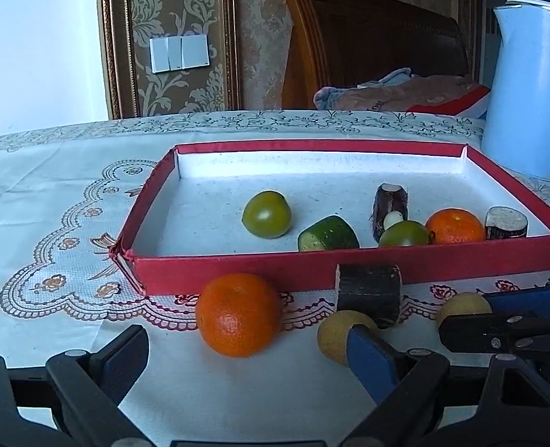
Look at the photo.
Question: Camera-to-spot at pixel x=87, y=276 range?
Answer: 24.9 centimeters

Question: Which has more distance from the camera: the spot at pixel x=113, y=249 or the spot at pixel x=370, y=40?
Answer: the spot at pixel x=370, y=40

Question: Give me the depth of the spot at pixel x=292, y=58.
Answer: 124.6 centimeters

Question: Does the gap between the lens and the spot at pixel x=407, y=339 exceed 9.2 centimeters?
Answer: yep

